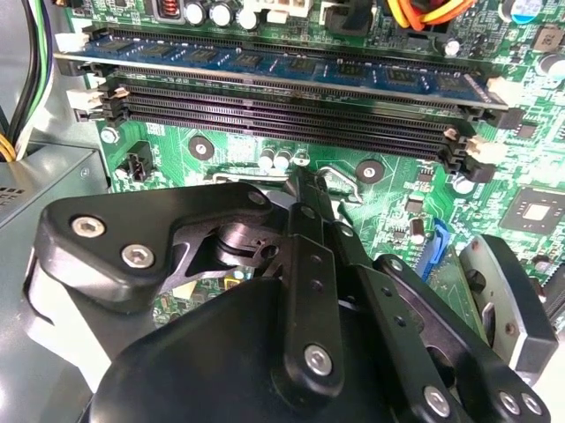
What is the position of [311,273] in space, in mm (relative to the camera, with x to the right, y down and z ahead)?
(7, 16, 86)

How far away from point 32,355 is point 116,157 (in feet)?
0.320

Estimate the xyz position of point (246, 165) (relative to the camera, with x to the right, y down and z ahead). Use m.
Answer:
(-0.016, -0.021, 0.162)

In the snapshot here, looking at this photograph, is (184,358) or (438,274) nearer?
(184,358)

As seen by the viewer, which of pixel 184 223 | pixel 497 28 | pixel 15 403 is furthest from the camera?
pixel 15 403

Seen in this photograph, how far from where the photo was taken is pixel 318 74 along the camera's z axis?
104 millimetres

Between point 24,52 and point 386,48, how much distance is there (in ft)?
0.514

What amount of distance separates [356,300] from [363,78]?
6.4 cm

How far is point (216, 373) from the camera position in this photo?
0.061 meters

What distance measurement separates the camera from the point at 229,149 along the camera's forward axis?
158mm

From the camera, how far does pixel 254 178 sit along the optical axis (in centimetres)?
16.4

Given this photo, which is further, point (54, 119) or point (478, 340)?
point (54, 119)

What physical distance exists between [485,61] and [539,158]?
0.047 metres

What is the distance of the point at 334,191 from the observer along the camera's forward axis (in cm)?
16.2

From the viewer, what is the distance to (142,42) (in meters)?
0.121

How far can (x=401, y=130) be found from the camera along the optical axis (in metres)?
0.132

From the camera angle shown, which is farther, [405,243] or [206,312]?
[405,243]

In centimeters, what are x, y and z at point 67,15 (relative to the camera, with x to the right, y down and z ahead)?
(-8.3, -7.5, 13.4)

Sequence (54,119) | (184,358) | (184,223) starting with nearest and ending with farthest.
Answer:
(184,358) → (184,223) → (54,119)

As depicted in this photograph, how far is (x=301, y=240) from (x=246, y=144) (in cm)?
7.2

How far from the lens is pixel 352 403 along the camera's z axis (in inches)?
2.59

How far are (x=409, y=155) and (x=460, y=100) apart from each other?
0.146ft

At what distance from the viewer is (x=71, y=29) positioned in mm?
137
